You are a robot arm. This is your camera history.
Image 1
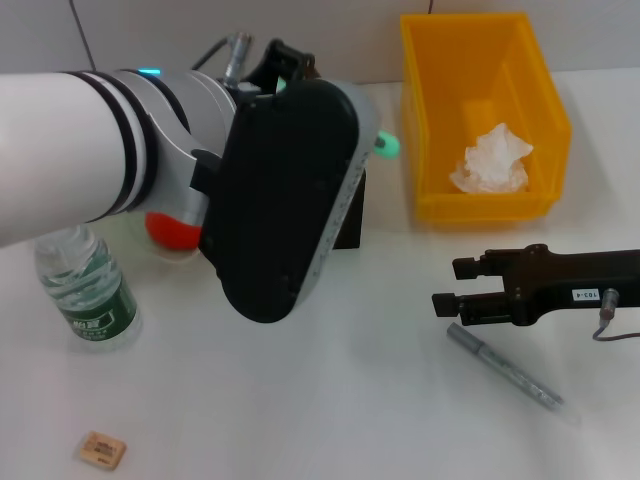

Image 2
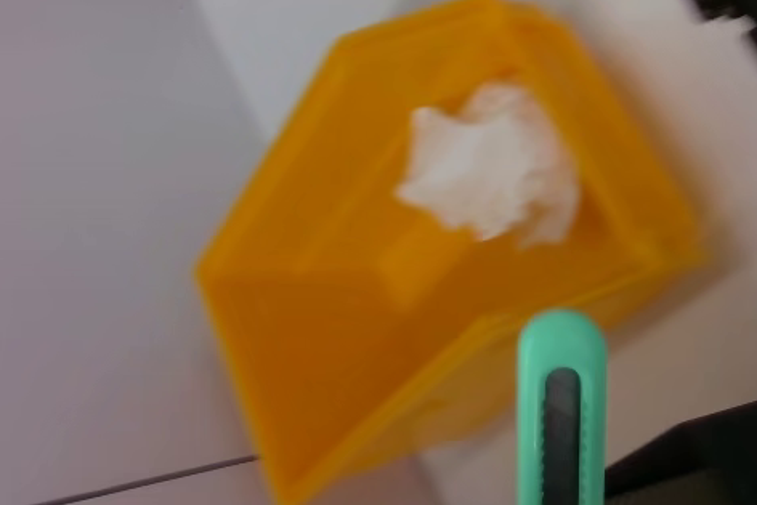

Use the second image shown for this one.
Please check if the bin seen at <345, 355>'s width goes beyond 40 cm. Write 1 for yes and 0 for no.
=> 0
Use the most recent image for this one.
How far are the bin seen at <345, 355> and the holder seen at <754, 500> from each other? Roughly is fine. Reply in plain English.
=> About 27 cm.
